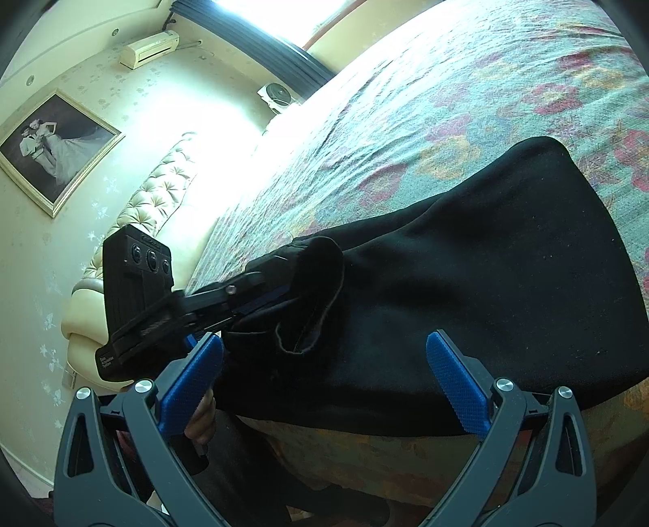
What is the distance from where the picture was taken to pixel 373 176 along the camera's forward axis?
34.7cm

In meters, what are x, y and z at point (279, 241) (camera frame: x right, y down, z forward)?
(-0.094, -0.042, 0.504)

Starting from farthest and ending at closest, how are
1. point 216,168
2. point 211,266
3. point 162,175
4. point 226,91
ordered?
point 226,91
point 216,168
point 162,175
point 211,266

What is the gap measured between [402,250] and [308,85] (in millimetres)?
3119

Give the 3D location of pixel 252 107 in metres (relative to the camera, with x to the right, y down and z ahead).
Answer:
(-0.766, -1.626, 2.174)

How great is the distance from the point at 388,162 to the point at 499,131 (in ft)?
0.557

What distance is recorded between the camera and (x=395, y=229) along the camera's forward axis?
223mm

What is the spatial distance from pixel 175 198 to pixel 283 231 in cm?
107.6

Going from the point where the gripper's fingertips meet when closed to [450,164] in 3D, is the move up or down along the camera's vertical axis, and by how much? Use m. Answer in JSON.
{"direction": "up", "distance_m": 0.146}

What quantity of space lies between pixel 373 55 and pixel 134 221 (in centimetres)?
148.2

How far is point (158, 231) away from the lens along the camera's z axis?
107.7 centimetres

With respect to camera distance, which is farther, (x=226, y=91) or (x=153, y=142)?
(x=226, y=91)

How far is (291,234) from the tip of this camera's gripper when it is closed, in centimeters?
35.9

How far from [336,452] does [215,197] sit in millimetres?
1470

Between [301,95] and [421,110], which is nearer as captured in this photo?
[421,110]

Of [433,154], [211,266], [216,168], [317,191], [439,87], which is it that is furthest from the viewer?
[216,168]

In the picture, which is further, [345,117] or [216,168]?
[216,168]

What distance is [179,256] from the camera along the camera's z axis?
1.102 metres

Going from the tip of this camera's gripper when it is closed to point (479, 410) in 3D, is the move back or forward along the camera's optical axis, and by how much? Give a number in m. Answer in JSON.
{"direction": "back", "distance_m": 0.069}

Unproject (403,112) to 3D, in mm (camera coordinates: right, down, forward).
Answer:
(143, -275, 384)

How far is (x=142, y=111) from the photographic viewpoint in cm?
137.9

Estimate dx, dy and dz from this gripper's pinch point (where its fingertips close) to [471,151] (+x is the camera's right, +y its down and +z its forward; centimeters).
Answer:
(16.0, -15.9, 9.2)

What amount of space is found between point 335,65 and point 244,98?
3.800 ft

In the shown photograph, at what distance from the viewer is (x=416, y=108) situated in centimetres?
35.4

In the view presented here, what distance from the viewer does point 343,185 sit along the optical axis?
0.408 meters

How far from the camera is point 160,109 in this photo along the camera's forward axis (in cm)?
150.3

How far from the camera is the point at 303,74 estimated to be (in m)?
2.351
